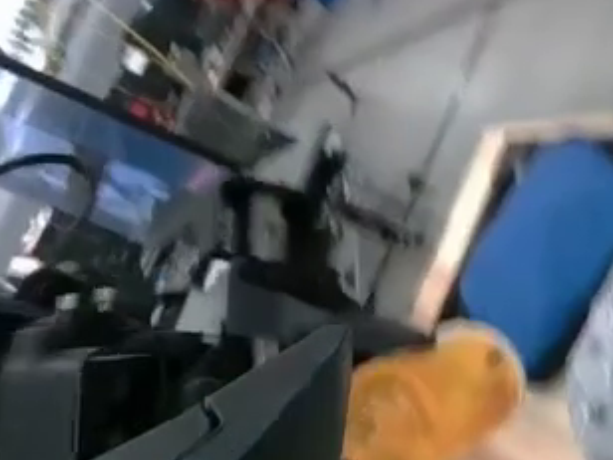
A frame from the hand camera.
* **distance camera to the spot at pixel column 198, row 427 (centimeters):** 7.2
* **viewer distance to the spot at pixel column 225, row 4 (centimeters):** 565.6
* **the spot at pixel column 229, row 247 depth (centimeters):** 27.8
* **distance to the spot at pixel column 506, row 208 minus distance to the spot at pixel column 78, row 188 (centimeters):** -63.0
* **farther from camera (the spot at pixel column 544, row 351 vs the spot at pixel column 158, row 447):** spot at pixel column 544, row 351
